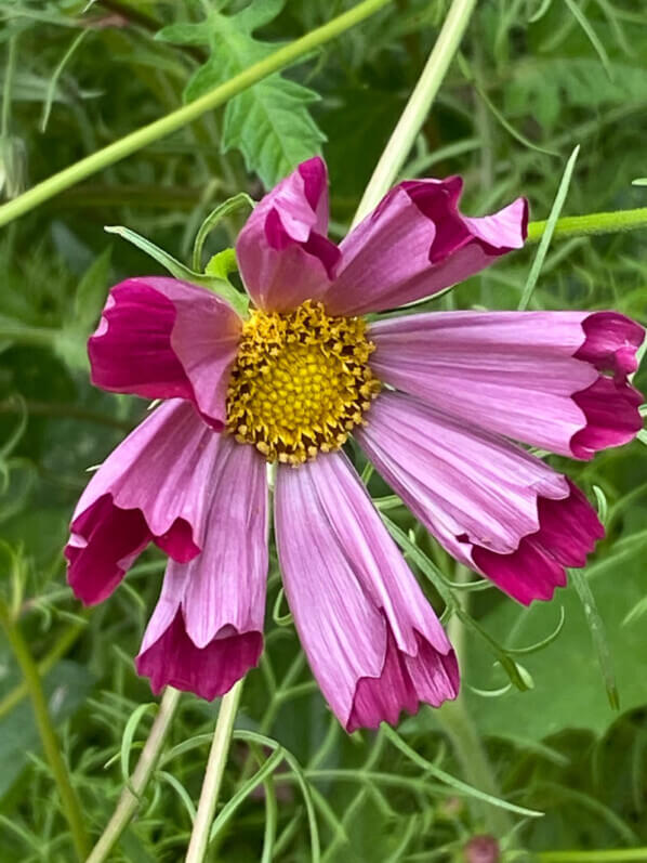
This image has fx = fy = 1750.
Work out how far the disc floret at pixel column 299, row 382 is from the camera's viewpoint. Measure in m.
about 0.171 metres
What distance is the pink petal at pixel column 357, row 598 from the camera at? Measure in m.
about 0.166 metres
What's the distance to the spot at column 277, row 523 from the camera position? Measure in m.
about 0.171 metres
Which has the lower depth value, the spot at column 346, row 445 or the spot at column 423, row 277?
the spot at column 423, row 277
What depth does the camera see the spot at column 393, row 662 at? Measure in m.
about 0.162 metres
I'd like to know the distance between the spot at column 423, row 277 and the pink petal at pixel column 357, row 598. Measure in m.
about 0.033 metres
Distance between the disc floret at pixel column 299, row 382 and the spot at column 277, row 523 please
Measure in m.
about 0.014 metres
